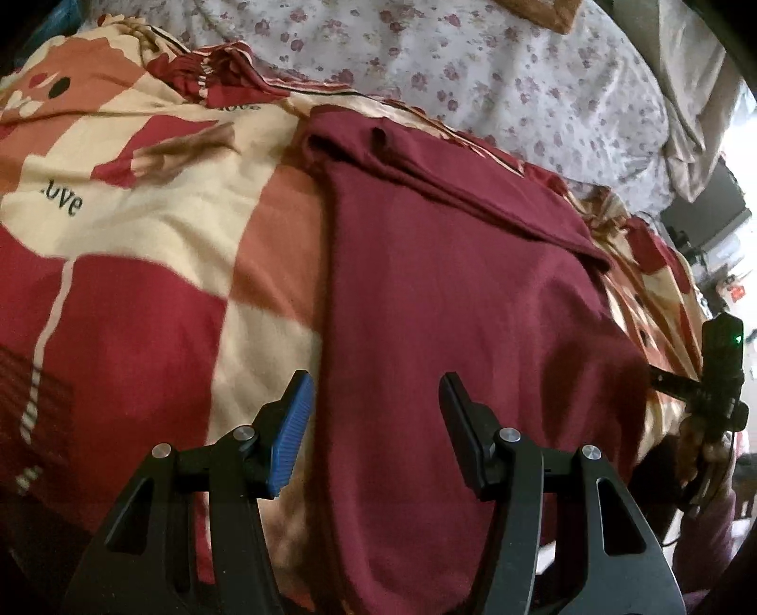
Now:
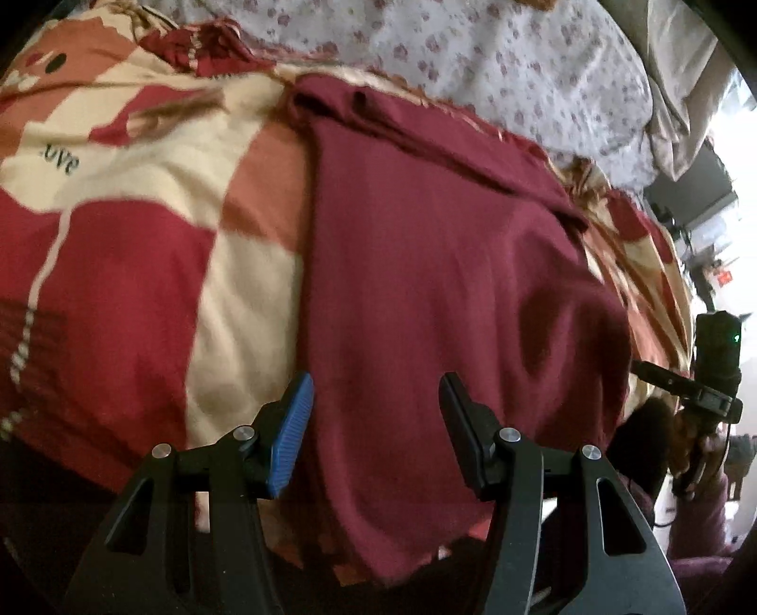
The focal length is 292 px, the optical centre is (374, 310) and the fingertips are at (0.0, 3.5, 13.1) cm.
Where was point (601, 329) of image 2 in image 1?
[622, 380]
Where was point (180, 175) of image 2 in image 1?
[186, 232]
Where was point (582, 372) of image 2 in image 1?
[603, 424]
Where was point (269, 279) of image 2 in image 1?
[284, 356]
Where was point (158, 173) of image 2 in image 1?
[163, 229]
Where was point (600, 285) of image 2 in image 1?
[622, 336]
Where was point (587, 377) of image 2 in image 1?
[607, 427]
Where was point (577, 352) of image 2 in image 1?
[599, 406]
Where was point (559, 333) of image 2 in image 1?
[583, 391]
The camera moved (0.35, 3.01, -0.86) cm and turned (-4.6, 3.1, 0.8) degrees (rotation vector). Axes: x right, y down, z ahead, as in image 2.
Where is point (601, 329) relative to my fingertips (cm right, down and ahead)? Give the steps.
In image 1: (622, 380)
Lens distortion: too large to triangulate
Depth by eye ~ 19.9 cm
Right of the camera ~ 19.9 cm
Down from the camera ~ 1.8 cm
From the fingertips = (right, down, depth) - fingertips = (19.9, 1.8, 19.9) - (0.0, 3.5, 13.1) = (19.9, -1.7, 6.8) cm
Between the fingers? no
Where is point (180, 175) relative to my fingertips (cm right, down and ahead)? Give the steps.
In image 1: (186, 232)
Lens distortion: too large to triangulate
Depth by eye ~ 14.0 cm
Right of the camera ~ -12.3 cm
Down from the camera ~ -8.5 cm
From the fingertips = (right, down, depth) - fingertips = (-12.3, -8.5, 14.0) - (0.0, 3.5, 13.1) = (-12.3, -12.0, 0.9) cm
Between the fingers? no
